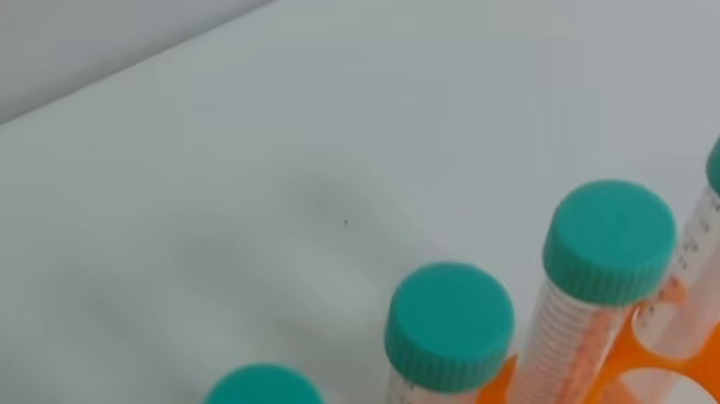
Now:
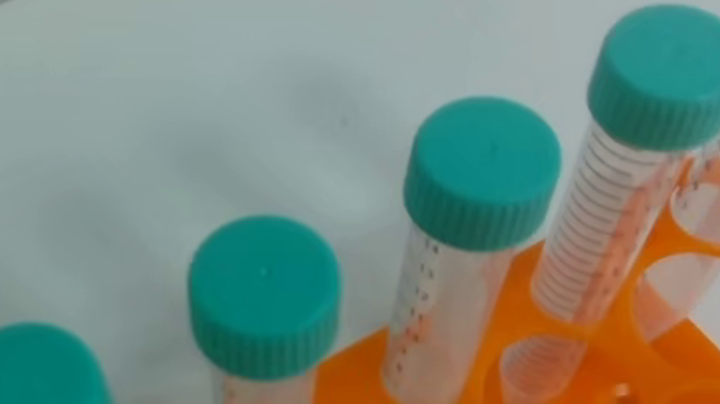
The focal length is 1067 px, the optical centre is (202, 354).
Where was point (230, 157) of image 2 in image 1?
[244, 253]
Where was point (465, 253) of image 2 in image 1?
[435, 392]
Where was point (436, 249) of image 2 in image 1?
[412, 387]
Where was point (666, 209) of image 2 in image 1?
[626, 328]
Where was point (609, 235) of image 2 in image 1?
[568, 365]
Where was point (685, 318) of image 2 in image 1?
out of view
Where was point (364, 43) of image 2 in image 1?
[368, 145]
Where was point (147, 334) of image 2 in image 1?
out of view
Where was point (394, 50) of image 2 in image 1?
[396, 151]
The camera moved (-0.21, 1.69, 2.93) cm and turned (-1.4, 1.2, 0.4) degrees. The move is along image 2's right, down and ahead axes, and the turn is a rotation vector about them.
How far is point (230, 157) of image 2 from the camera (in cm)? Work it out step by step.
Match in image 1: (244, 253)
Lens distortion: small
With the camera's turn undone = (244, 253) rotated by (1.4, -1.2, -0.4) degrees = (221, 226)
Parallax in y = 226 − 157 = 69 px
Pixels from centre = 226 − 354 = -128 px
Depth = (focal length × move down − pixels from centre × move ahead) / parallax = (1067 × 1.69 − (-128) × 2.93) / 69 = (1803.23 − (-375.04)) / 69 = 2178.27 / 69 = 31.6 cm
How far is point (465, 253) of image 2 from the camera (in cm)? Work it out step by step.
Match in image 1: (435, 392)
Lens distortion: small
With the camera's turn undone = (435, 392) rotated by (1.4, -1.2, -0.4) degrees = (412, 364)
Parallax in y = 364 − 253 = 111 px
Pixels from centre = 364 − 354 = 10 px
Depth = (focal length × move down − pixels from centre × move ahead) / parallax = (1067 × 1.69 − 10 × 2.93) / 111 = (1803.23 − 29.3) / 111 = 1773.93 / 111 = 16.0 cm
